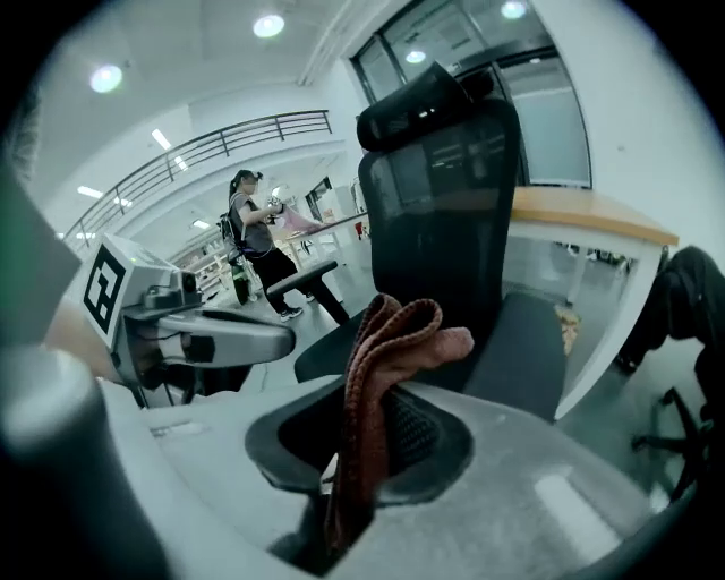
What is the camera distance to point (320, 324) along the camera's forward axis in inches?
58.02

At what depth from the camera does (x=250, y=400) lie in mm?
55

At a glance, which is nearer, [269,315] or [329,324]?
[329,324]

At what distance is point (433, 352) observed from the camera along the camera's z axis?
0.085 metres

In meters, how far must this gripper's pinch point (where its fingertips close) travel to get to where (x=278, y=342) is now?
0.061

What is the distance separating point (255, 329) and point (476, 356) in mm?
445

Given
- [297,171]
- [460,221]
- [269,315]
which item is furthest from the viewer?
[297,171]

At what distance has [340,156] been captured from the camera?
3.616 meters

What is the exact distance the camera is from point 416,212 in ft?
1.455

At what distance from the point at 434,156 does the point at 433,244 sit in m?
0.228

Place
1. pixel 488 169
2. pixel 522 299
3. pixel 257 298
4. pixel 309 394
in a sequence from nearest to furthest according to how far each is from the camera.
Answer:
1. pixel 309 394
2. pixel 522 299
3. pixel 488 169
4. pixel 257 298

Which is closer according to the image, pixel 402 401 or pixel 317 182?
pixel 402 401

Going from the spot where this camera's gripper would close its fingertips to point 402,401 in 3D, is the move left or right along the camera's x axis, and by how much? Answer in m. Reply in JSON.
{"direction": "right", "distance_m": 0.025}

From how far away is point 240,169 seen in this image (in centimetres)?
245.3

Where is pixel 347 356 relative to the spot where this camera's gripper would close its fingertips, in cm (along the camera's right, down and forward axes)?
(-4.3, 13.5, 37.3)

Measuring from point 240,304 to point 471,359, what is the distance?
3400 mm

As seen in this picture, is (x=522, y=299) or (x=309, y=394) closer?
(x=309, y=394)

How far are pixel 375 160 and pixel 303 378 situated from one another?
0.726 meters

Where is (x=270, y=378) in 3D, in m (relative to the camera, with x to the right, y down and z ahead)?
(-0.661, 0.612, 1.039)

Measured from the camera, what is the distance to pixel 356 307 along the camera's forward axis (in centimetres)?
154.7

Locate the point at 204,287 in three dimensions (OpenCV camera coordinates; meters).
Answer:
(-3.460, -0.100, 2.913)

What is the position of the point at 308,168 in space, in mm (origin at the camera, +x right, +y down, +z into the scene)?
(-1498, -3325, 3905)

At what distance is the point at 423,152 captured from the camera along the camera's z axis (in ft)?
1.193

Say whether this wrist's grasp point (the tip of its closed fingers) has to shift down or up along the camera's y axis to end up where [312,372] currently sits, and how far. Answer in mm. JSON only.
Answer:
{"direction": "down", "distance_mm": 181}

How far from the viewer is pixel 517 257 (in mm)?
1410

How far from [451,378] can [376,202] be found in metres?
0.562

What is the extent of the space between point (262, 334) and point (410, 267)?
472 mm
